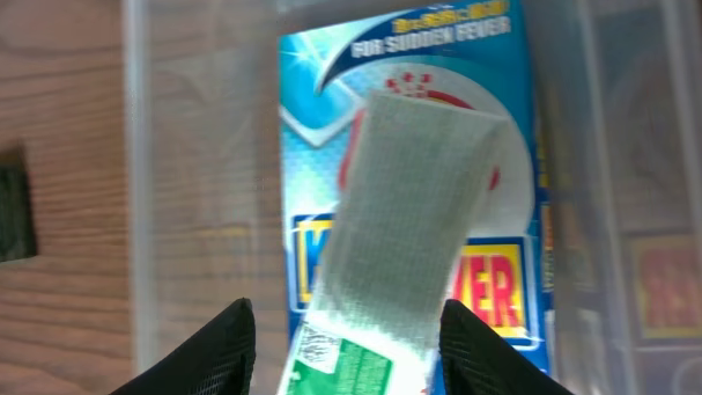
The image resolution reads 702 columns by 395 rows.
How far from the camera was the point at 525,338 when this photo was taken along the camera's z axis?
0.454 feet

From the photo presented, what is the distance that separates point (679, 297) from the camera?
0.15 metres

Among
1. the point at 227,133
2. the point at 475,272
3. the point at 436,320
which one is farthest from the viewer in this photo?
the point at 227,133

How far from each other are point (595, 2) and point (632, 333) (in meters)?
0.14

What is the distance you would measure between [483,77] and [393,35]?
0.134ft

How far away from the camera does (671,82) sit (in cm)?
15.6

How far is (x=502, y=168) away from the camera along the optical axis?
14.2cm

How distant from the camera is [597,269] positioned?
161 mm

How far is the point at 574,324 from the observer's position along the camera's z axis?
0.16m

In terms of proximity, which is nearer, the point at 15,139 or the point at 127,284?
the point at 127,284

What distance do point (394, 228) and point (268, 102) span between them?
11.7 centimetres

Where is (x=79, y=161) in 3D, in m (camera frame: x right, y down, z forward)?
(-0.173, -0.023, 0.234)

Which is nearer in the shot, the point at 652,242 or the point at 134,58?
the point at 652,242

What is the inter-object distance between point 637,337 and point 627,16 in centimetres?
13.6

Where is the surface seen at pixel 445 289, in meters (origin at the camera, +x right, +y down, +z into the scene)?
(0.030, 0.029, 0.119)

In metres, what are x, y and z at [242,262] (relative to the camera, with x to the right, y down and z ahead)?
(-0.059, 0.035, 0.203)

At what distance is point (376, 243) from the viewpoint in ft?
0.40

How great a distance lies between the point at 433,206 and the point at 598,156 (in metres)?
0.09

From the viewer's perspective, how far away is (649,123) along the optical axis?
15.8cm

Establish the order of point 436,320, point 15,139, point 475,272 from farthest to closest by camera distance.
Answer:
1. point 15,139
2. point 475,272
3. point 436,320

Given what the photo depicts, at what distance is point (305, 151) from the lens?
0.524ft

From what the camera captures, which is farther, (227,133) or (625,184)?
(227,133)

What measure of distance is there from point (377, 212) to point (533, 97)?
77mm
